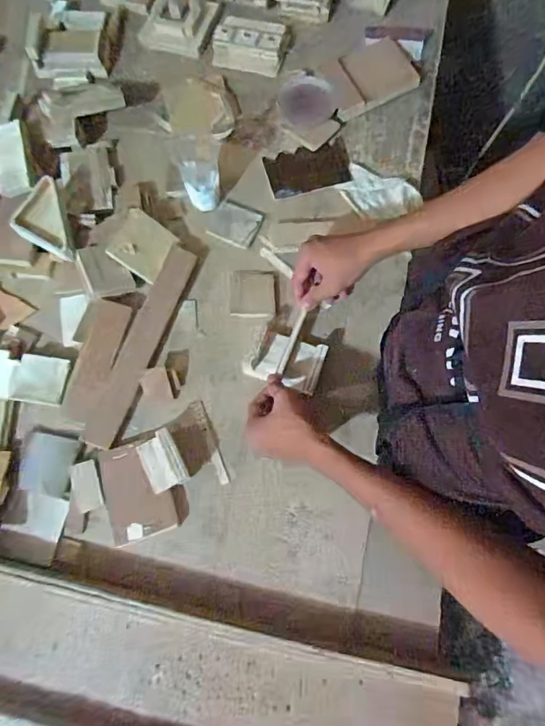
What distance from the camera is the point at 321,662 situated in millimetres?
511

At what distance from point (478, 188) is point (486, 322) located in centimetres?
24.1

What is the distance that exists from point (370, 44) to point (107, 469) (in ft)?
2.74

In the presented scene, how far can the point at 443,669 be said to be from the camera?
49.5cm

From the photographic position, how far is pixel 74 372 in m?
0.63

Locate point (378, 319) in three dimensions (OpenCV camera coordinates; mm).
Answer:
(162, -66, 663)

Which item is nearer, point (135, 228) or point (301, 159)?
point (135, 228)

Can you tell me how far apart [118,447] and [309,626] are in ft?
1.09

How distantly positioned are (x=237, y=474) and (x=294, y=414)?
15.5 cm

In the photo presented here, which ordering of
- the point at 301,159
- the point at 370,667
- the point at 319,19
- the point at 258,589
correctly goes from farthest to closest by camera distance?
1. the point at 319,19
2. the point at 301,159
3. the point at 258,589
4. the point at 370,667

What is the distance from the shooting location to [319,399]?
0.62 metres

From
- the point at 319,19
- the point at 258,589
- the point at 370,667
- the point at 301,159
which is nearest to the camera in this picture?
the point at 370,667

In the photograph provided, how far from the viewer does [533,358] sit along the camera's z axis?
0.24m

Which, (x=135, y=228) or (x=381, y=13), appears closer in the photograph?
(x=135, y=228)

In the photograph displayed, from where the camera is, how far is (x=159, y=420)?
2.023 ft

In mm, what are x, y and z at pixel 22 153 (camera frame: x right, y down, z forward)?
(-403, -338, 701)

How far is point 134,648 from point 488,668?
0.41 meters

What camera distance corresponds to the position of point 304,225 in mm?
688

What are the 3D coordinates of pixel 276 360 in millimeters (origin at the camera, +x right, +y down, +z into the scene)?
(5, -3, 620)

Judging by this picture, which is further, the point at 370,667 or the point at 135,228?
the point at 135,228

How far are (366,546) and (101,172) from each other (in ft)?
2.31

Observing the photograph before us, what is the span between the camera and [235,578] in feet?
1.82

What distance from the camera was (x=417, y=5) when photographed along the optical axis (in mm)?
846
